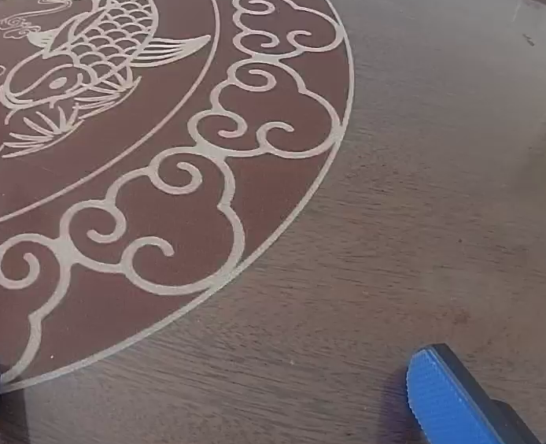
Report the depth value at point (87, 93). Tell me briefly.
16.2 cm or so.
Report the depth value at point (422, 295). Tell me briefly.
13.3 cm or so.
Report the depth value at point (115, 98). Tell me briefly.
16.2 cm or so.
Report the depth value at point (182, 277). Tell me briefly.
12.7 cm or so.
Report the depth value at point (87, 405). Tell me briefly.
10.5 cm or so.
Report the depth value at point (142, 0). Tell me briefly.
20.0 cm or so.
How far off is point (219, 378) from point (87, 405)? Tell me briefly.
~3.3 cm
